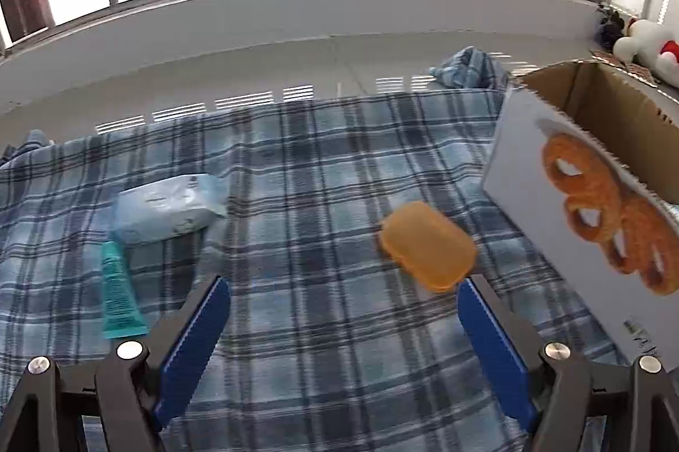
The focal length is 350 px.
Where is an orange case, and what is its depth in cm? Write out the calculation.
Pixel: (419, 237)
Opposite edges: (405, 269), (449, 220)
Size in pixels = √((449 − 405)² + (269 − 220)²) = 66 px
Actual size ≈ 4.2 cm
Distance = focal length × actual size / size in pixels = 350 × 4.2 / 66 = 22.3 cm
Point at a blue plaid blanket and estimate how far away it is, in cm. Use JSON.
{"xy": [345, 413], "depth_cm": 15.4}
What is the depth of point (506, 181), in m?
0.232
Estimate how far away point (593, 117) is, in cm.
26.7
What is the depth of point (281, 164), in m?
0.284
